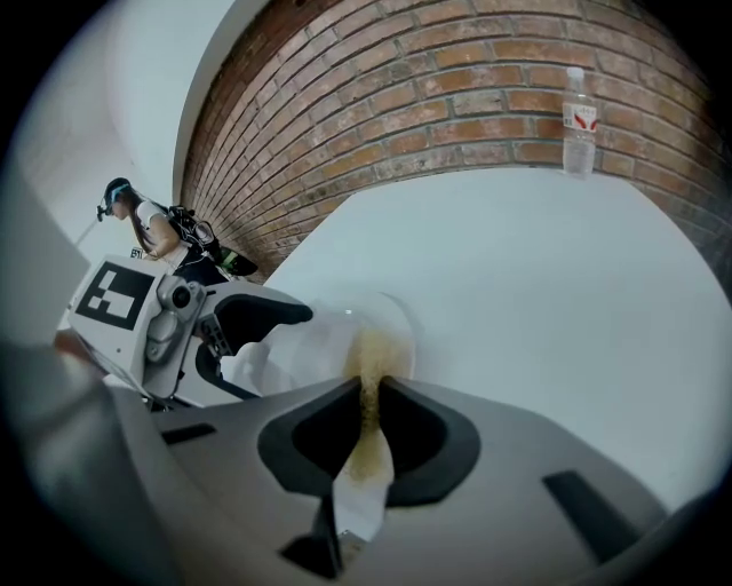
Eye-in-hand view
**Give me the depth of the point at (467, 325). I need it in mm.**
I'd estimate 127 mm.

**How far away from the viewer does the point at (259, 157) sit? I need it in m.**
Estimated at 0.534 m.

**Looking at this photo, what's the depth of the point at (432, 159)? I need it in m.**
Looks like 0.366 m.

